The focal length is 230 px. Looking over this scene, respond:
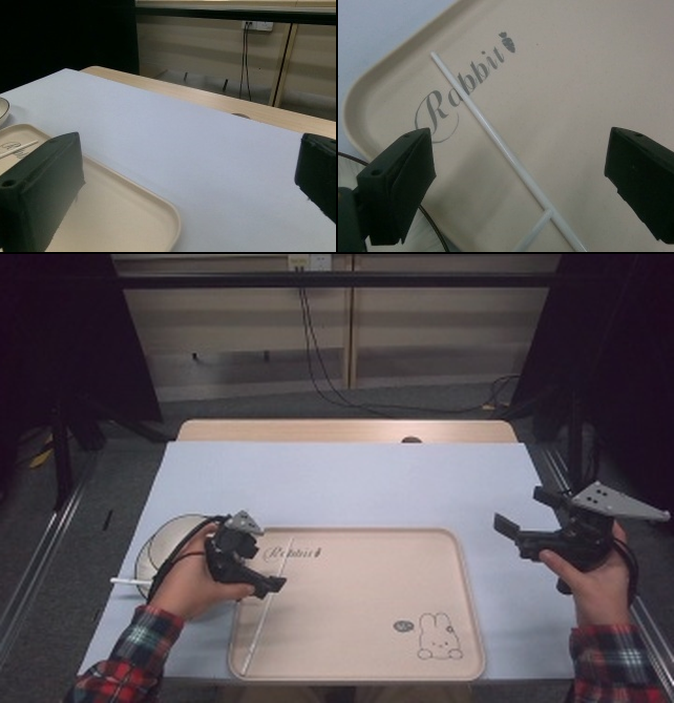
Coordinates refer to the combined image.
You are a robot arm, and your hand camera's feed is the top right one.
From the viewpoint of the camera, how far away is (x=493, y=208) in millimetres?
138

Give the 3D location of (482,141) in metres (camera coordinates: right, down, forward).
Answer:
(-0.016, 0.010, 0.150)

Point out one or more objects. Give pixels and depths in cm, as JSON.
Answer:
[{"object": "tray", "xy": [358, 105], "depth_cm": 14.3}, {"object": "stick", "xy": [496, 137], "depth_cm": 15.2}]

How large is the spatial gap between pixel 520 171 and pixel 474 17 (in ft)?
0.413

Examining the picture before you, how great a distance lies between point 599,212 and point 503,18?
16.0cm

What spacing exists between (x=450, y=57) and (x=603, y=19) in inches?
5.39

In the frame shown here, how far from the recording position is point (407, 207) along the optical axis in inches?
2.83

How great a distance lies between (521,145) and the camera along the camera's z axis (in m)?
0.154

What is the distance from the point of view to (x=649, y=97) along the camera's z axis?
181 millimetres

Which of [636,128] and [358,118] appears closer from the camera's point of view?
[358,118]

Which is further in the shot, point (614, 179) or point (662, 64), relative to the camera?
point (662, 64)

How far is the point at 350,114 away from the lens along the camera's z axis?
13.7cm

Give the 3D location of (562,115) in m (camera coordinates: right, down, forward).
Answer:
(0.041, -0.007, 0.165)

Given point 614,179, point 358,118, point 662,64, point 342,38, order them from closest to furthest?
1. point 614,179
2. point 358,118
3. point 342,38
4. point 662,64

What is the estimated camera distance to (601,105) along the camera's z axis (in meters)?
0.172

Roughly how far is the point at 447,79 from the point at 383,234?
4.61 inches

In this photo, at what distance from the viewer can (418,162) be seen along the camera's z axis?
8.1 centimetres

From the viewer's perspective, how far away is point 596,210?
0.148 m
